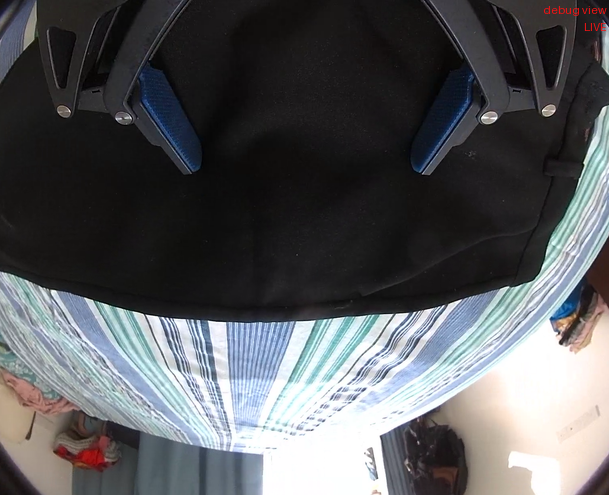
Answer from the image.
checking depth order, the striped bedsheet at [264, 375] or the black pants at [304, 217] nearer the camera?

the black pants

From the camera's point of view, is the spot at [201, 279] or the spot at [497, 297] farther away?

the spot at [497, 297]

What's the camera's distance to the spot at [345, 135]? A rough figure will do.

101 mm

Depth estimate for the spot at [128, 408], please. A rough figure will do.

523 mm

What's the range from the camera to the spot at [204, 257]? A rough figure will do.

132 mm

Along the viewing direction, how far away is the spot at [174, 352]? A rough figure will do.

217 mm

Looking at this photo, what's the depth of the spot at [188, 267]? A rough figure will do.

134 mm

